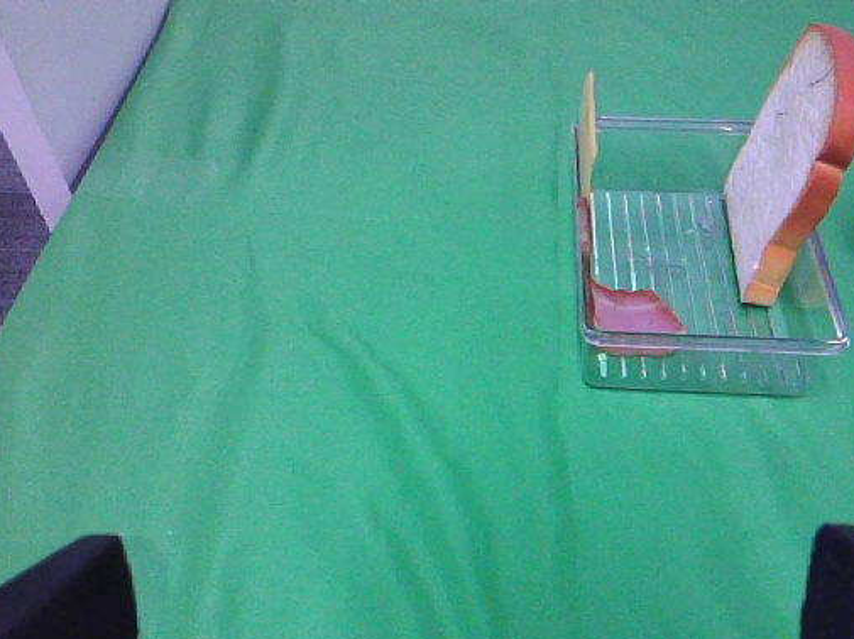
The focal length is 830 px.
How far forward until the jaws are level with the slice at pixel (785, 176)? 14.3 inches
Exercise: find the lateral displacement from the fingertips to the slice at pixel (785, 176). right by 7.0 inches
